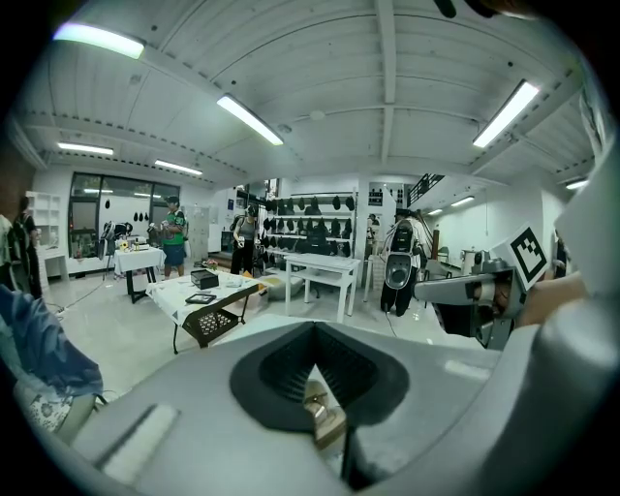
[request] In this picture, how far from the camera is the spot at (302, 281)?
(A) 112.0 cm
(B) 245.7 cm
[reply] B
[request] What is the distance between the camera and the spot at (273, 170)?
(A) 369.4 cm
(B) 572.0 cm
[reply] A
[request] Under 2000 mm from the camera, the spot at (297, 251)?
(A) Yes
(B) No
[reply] B
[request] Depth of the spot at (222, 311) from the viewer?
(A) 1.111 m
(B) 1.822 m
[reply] A
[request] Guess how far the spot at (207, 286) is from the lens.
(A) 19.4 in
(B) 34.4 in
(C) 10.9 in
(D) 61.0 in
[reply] B
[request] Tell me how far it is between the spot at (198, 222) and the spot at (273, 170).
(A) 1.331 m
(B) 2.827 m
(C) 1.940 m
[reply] B
